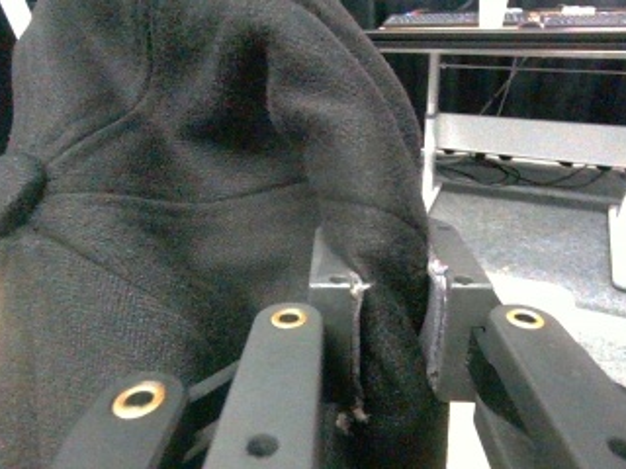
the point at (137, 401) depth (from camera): 6.2 centimetres
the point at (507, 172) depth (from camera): 202.5 centimetres
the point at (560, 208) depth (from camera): 172.9 centimetres
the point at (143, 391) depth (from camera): 6.2 centimetres
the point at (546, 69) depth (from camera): 163.9 centimetres
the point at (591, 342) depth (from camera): 115.6 centimetres
